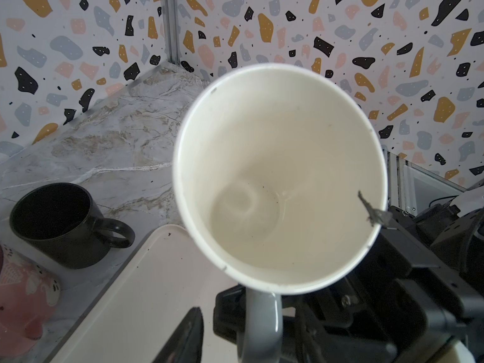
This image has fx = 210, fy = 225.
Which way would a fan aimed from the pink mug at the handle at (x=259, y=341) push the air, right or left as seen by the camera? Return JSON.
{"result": "right"}
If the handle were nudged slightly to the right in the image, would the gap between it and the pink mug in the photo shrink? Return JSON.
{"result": "no"}
